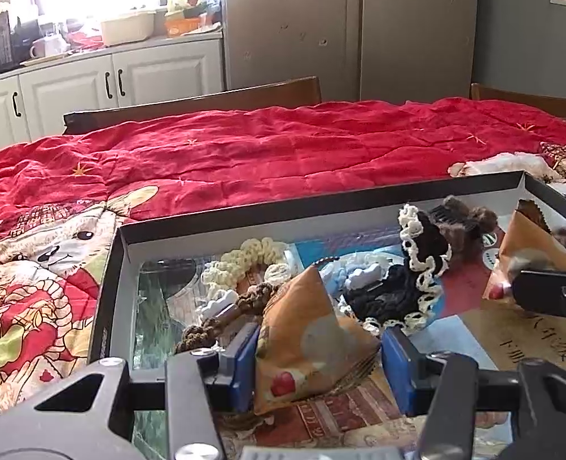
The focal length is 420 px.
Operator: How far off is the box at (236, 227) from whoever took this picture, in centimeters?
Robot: 27.2 centimeters
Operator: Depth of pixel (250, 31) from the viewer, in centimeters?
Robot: 124.3 centimeters
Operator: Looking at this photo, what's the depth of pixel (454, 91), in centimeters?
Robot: 142.6 centimeters
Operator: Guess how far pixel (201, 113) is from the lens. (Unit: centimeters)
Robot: 54.2 centimeters
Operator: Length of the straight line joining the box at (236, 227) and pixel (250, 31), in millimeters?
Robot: 1162 millimeters
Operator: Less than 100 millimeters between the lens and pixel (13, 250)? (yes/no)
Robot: no
